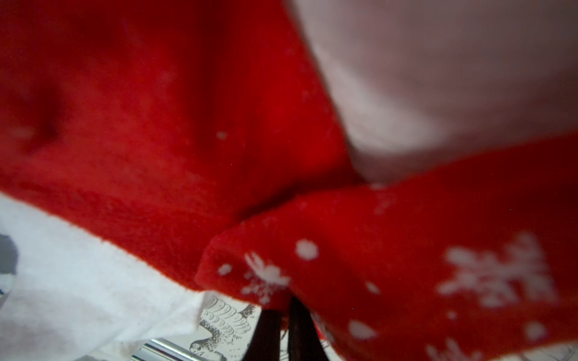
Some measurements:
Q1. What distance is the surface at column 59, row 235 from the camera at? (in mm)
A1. 76

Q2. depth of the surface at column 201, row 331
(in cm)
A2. 13.8

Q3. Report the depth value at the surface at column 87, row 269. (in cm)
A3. 8.1

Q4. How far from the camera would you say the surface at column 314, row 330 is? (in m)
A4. 0.065

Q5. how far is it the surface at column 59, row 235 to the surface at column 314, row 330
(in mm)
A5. 97

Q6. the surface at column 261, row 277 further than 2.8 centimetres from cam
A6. yep

